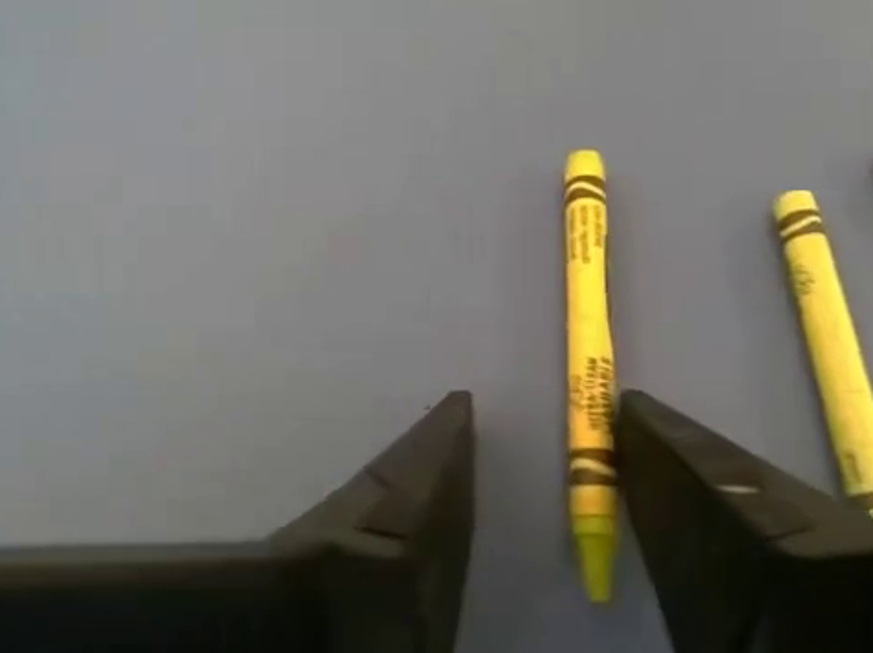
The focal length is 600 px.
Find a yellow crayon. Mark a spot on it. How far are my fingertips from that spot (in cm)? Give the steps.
Where the fingertips would meet: at (543, 431), depth: about 10.9 cm
Yellow crayon: at (586, 348), depth: about 11.3 cm
Ahead = object depth - fingertip depth = 11.3 - 10.9 = 0.4 cm
Right of the fingertips: about 0.9 cm
Down from the fingertips: about -1.5 cm
Straight-line distance = sqrt(ahead^2 + right^2 + down^2) = sqrt(0.4^2 + 0.9^2 + (-1.5)^2) = 1.8 cm
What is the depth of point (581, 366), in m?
0.111
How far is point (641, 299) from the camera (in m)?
0.125
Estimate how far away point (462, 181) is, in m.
0.137
